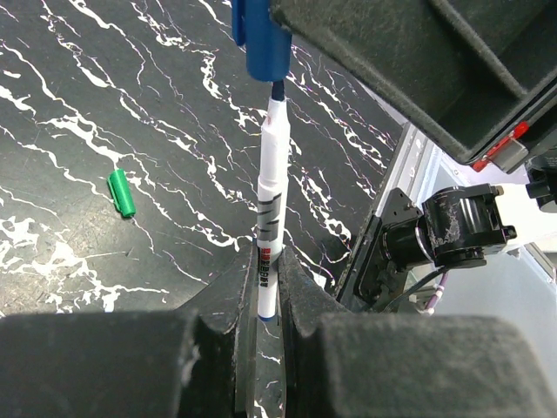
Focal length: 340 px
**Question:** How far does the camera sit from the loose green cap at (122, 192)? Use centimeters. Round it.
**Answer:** Roughly 29 cm

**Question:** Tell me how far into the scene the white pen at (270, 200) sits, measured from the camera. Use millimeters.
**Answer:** Roughly 117 mm

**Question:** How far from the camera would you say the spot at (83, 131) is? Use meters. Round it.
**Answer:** Roughly 0.30 m

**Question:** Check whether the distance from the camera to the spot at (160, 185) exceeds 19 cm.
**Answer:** Yes

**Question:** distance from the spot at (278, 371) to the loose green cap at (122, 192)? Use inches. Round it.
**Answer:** Roughly 9 in

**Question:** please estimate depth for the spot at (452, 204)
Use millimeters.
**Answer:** Roughly 368 mm

